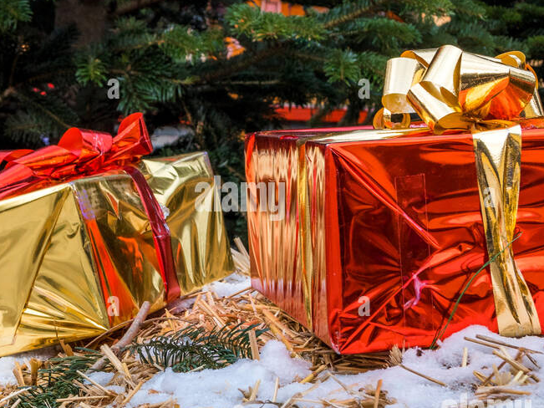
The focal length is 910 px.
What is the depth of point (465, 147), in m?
0.636
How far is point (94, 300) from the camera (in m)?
0.709
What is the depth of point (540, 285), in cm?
65.9
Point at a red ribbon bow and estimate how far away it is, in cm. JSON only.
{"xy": [8, 183], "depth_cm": 72.8}
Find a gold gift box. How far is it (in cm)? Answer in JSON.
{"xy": [19, 267], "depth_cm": 69.9}
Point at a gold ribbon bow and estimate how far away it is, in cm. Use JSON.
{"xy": [494, 145], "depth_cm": 63.8}
